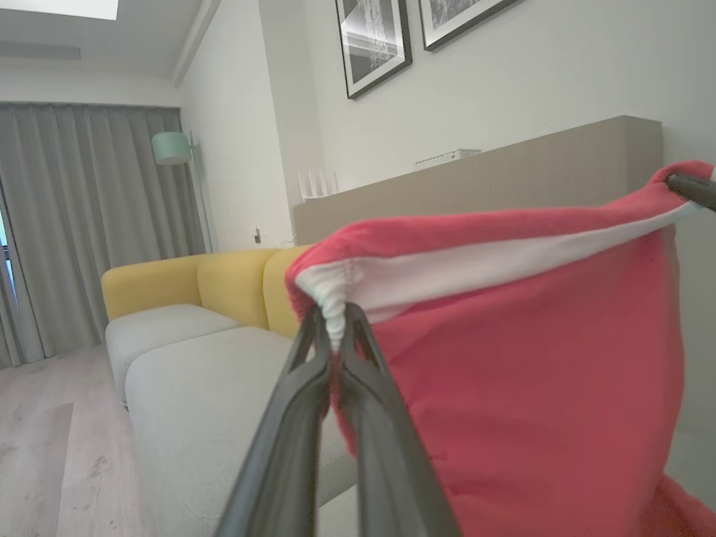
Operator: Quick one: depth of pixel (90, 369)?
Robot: around 224.3 centimetres
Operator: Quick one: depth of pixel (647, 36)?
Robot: around 95.3 centimetres
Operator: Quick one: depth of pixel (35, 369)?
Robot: around 238.0 centimetres
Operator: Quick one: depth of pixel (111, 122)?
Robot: around 300.3 centimetres
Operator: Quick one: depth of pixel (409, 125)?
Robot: around 158.6 centimetres
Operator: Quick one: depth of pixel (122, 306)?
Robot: around 234.6 centimetres
